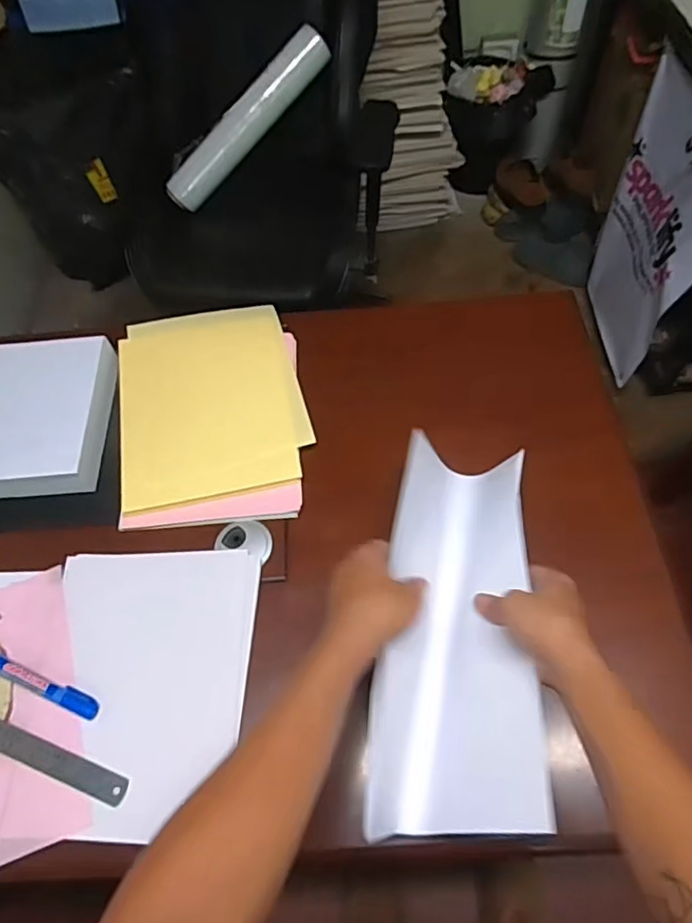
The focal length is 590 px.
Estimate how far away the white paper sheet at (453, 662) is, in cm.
54.8
